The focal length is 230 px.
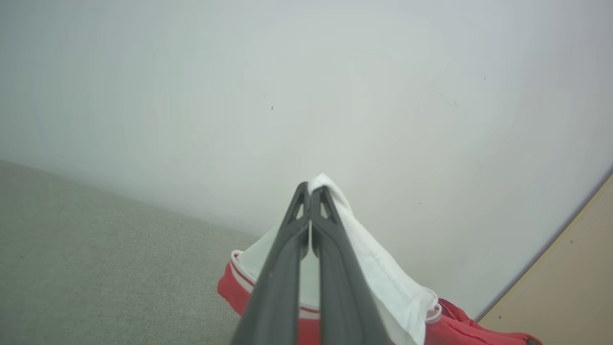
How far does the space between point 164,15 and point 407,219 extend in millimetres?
842

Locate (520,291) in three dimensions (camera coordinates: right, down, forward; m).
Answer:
(1.052, 0.534, 1.091)

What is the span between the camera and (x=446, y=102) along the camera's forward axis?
25.65 inches

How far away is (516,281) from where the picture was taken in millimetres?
1134

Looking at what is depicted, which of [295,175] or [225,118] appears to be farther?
[295,175]

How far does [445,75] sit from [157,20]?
68.9cm

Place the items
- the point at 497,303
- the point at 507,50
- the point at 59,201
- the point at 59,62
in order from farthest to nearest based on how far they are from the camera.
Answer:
1. the point at 497,303
2. the point at 507,50
3. the point at 59,62
4. the point at 59,201

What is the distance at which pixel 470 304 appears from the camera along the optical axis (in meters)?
1.11

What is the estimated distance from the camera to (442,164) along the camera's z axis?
738mm

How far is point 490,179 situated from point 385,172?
1.455 ft

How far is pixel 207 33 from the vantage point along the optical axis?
1.505 ft

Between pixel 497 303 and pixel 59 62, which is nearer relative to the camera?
pixel 59 62

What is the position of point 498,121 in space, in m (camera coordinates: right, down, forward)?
(0.614, -0.199, 0.726)

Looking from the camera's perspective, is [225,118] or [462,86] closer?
[225,118]

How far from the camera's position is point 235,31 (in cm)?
47.0

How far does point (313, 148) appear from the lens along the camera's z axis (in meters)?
0.61

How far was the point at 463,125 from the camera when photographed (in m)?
0.70

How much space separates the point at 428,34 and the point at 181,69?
0.58m

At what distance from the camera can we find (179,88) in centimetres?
48.3

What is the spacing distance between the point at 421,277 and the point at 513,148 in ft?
1.92

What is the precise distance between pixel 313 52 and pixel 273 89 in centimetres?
12.2

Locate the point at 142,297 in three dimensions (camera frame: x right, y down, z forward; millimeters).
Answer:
(-196, 135, 265)

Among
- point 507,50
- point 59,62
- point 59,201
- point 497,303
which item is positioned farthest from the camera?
point 497,303
